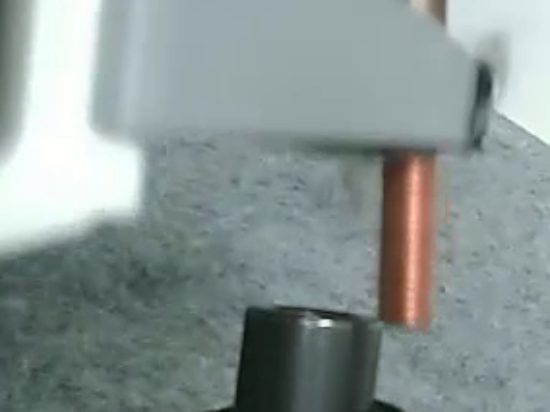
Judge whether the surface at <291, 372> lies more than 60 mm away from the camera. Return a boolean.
True
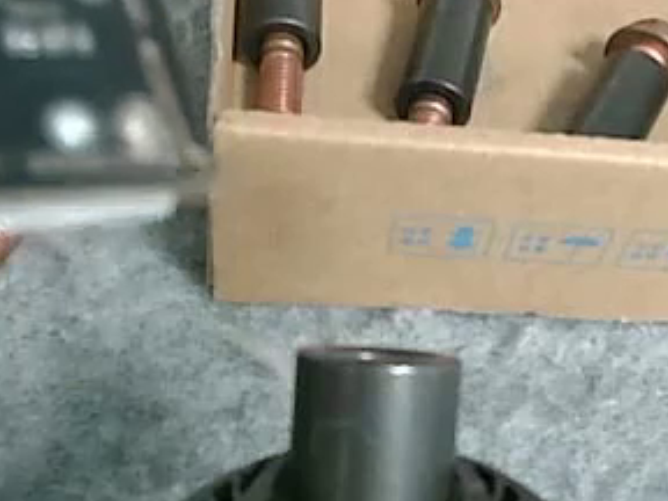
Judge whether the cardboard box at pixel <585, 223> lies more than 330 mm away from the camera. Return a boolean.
False
